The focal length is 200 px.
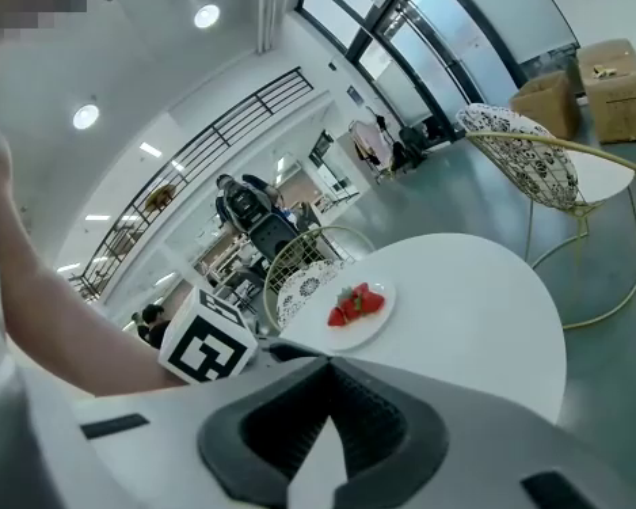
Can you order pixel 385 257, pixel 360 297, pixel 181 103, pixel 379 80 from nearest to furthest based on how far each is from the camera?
pixel 360 297 → pixel 385 257 → pixel 379 80 → pixel 181 103

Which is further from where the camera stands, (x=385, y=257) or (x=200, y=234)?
(x=200, y=234)

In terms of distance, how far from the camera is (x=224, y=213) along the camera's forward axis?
1743mm

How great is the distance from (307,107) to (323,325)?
215.25 inches

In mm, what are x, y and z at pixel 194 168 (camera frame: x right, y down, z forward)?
(-2837, -1955, 4193)

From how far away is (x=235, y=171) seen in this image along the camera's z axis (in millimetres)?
4268

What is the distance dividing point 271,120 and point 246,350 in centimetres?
527.4

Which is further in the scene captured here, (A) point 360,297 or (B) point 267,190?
(B) point 267,190

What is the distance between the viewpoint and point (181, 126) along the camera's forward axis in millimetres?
3948

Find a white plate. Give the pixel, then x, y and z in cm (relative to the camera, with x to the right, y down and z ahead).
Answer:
(362, 321), at (6.9, 10.3, 30.3)

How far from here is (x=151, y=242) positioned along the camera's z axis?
13.203ft

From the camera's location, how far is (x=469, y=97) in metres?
2.223

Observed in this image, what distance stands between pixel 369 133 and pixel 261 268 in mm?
3578

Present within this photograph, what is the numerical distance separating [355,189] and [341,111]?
79.53 inches

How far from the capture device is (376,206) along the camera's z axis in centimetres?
357.4

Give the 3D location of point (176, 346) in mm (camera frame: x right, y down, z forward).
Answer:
(-119, 75, 145)

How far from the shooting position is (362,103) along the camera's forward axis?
3.841m

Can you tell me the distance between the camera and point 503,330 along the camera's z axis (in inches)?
5.60
